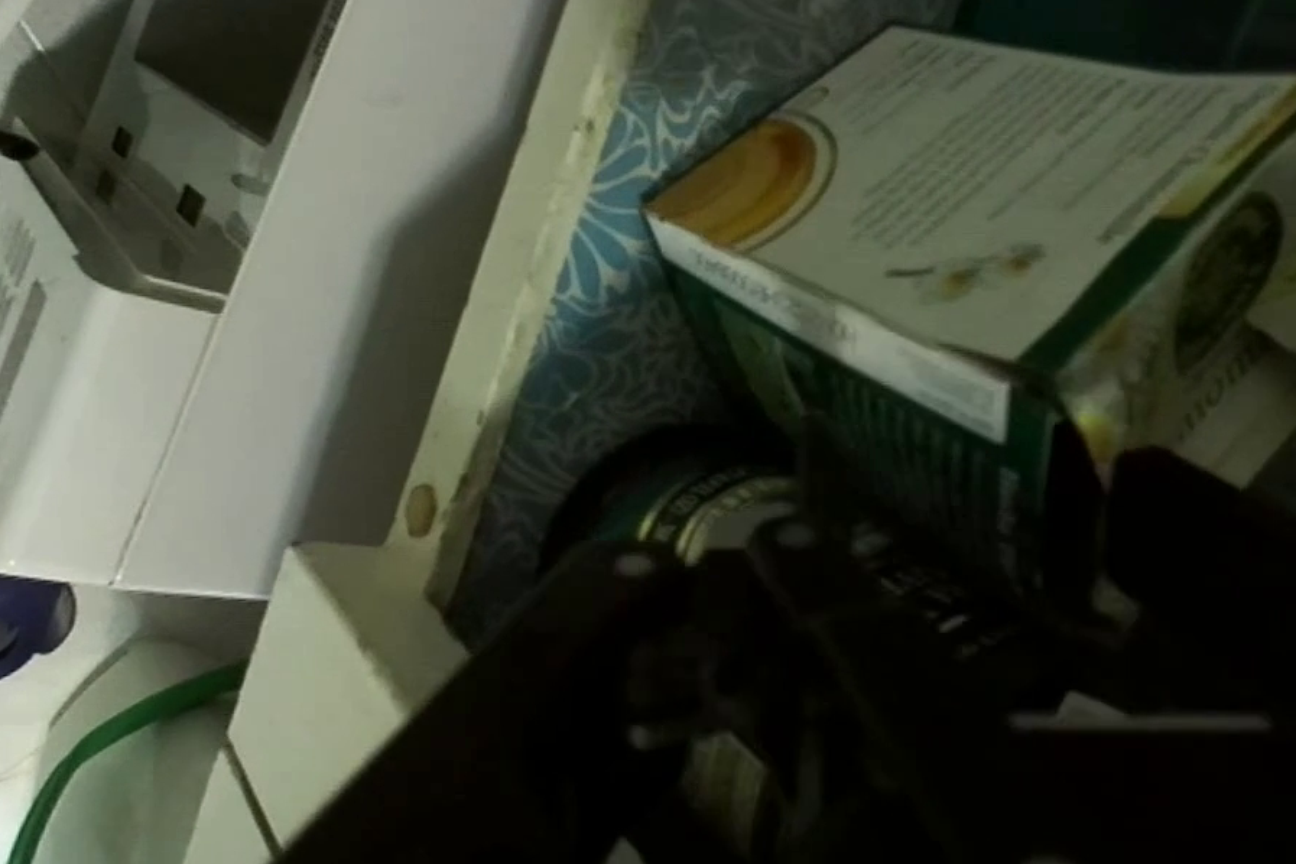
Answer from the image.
Tell me if the box at pixel 973,249 is wider than 8 centimetres. Write 1 for yes and 0 for no.
1

Quick one: depth of the box at pixel 973,249? Report lengths in centimeters.
Estimated at 17.1 centimetres.

